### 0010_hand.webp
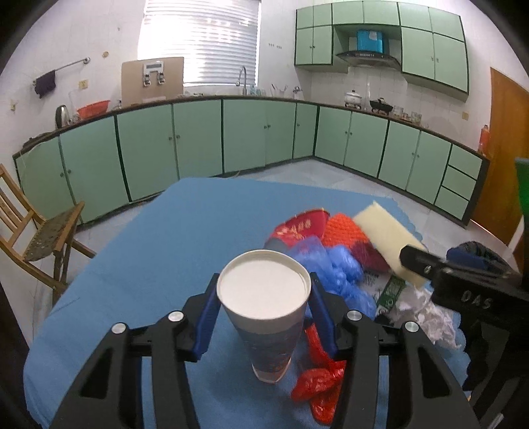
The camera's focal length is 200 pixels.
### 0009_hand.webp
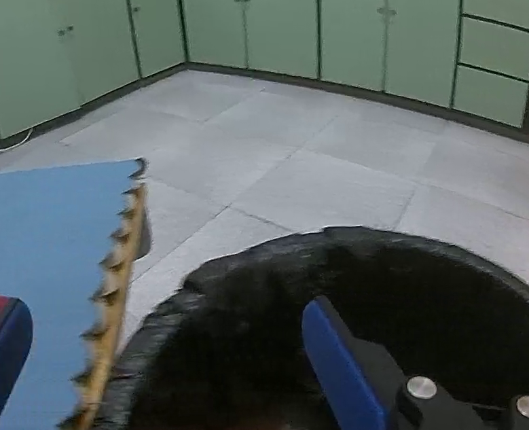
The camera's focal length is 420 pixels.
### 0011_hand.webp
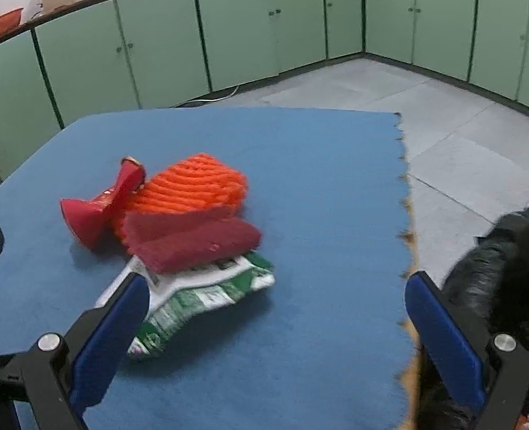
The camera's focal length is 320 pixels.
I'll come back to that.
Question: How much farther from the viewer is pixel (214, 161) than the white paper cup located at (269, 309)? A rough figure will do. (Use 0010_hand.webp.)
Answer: roughly 156 centimeters

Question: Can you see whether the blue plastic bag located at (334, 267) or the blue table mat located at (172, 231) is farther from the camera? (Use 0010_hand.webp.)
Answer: the blue table mat

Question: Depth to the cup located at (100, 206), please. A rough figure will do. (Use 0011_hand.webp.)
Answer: roughly 23 centimeters

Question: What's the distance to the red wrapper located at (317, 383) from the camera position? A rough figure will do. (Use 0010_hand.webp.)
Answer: roughly 11 centimeters

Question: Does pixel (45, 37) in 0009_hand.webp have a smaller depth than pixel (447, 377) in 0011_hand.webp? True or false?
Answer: false

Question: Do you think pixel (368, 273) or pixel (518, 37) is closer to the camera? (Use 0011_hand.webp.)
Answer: pixel (368, 273)

